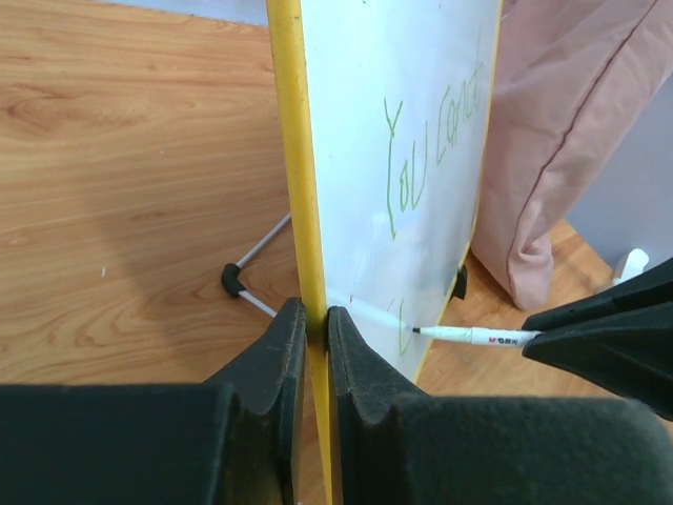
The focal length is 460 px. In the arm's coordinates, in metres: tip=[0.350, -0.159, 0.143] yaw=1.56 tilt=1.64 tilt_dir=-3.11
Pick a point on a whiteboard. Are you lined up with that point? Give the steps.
Whiteboard: at (399, 55)
Spot straight below the gripper: (317, 313)
Error right in the image ≈ 0.001 m
Error up in the image ≈ 0.075 m
Image right, in the arm's axes = (cos(yaw), sin(yaw)) = (cos(1.56), sin(1.56)) = (0.011, 1.000)
Image up, in the arm's axes = (-sin(yaw), cos(yaw)) = (-1.000, 0.011)
Move = error right · image right + error up · image up = 0.001 · (0.011, 1.000) + 0.075 · (-1.000, 0.011) = (-0.075, 0.002) m
New position = tip + move = (0.350, -0.159) + (-0.075, 0.002) = (0.275, -0.157) m
Distance to move = √((-0.075)² + 0.002²) = 0.075 m
Lined up (within 0.02 m)? 0.075 ≥ 0.02, so no
